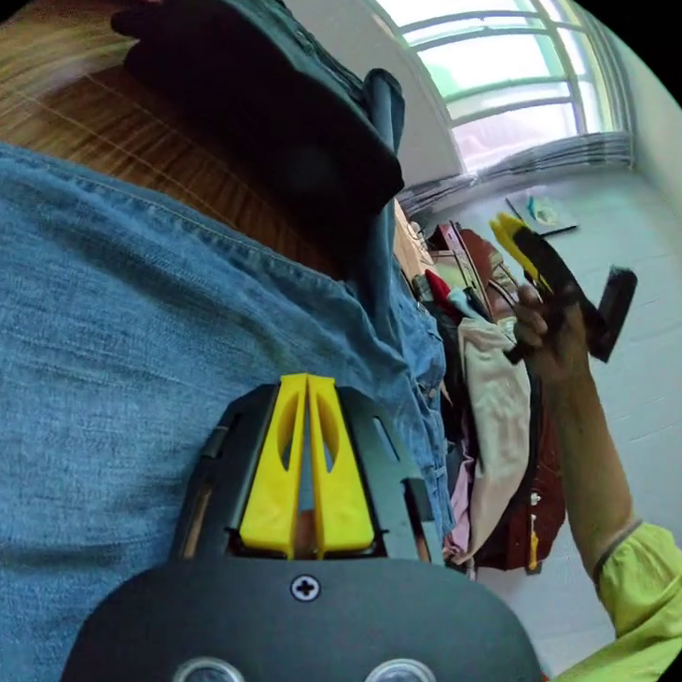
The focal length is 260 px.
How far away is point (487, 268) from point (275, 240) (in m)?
2.545

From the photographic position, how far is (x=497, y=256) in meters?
2.309

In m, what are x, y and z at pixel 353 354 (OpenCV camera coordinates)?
(0.013, 0.015, 0.283)

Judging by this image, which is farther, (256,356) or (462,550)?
(462,550)

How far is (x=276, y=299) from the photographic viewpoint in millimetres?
194

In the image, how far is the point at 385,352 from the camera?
33.6 cm

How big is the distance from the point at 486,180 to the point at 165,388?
3.485m

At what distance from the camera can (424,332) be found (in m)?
0.685

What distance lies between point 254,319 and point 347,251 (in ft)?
0.791

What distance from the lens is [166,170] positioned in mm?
164

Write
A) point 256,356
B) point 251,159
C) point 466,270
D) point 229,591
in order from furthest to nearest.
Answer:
point 466,270
point 251,159
point 256,356
point 229,591

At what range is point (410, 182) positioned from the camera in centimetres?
264.0

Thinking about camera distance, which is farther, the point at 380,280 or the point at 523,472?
the point at 523,472

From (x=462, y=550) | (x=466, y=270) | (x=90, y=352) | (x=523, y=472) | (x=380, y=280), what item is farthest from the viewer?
(x=466, y=270)

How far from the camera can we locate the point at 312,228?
339mm

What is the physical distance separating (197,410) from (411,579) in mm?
122

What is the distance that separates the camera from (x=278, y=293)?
203mm

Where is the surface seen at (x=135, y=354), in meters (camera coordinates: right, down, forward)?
(-0.096, 0.003, 0.100)

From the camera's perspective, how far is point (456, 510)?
59.3cm

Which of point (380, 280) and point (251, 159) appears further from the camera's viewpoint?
point (380, 280)

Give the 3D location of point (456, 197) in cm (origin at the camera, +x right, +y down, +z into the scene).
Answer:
(136.5, -168.3, 272.8)

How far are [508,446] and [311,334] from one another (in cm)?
87.5

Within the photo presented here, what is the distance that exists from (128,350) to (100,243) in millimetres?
59
